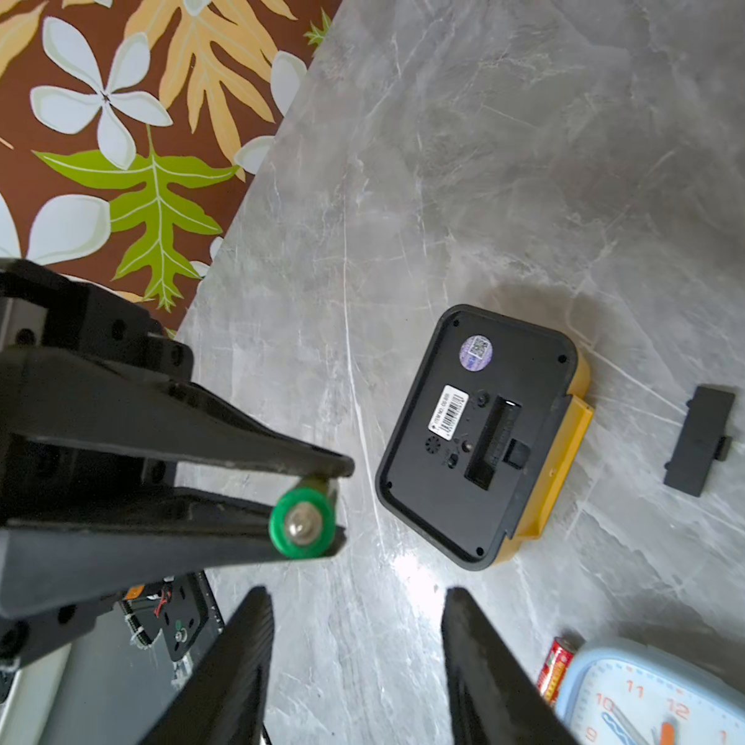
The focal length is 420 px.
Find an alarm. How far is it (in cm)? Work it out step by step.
Location: (475, 432)
Edge pixels: (440, 551), (533, 324)
Apparent size = √((533 − 440)² + (551 − 324)²) = 245 px
Real size ≈ 14.8 cm
Depth = focal length × real size / apparent size = 420 × 14.8 / 245 = 25.4 cm
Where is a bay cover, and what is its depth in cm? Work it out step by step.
Location: (698, 441)
Edge pixels: (684, 493), (722, 386)
Apparent size = √((722 − 684)² + (493 − 386)²) = 114 px
Real size ≈ 5.8 cm
Depth = focal length × real size / apparent size = 420 × 5.8 / 114 = 21.4 cm
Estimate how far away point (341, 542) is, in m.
0.093
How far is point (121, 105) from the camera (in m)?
0.519
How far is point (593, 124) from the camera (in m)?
0.304
